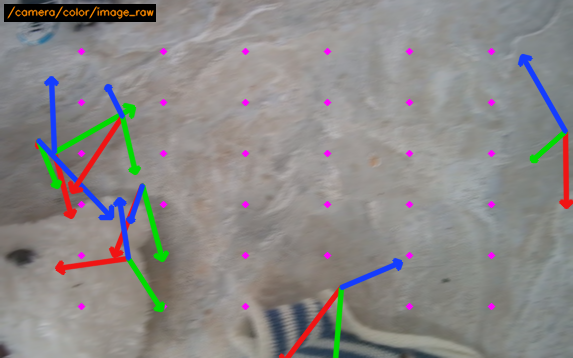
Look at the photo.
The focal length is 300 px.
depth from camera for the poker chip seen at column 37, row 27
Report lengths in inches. About 12.7in.
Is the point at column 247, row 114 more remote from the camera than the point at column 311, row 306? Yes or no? Yes.
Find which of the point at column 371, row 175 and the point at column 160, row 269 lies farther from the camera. The point at column 371, row 175.
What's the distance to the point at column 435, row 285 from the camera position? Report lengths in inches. About 8.4in.
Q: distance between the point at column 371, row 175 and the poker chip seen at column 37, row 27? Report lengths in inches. About 14.5in.
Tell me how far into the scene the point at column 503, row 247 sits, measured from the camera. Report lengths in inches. About 8.8in.
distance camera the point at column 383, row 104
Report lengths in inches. About 10.9in.
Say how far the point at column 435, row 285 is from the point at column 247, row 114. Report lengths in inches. About 7.7in.
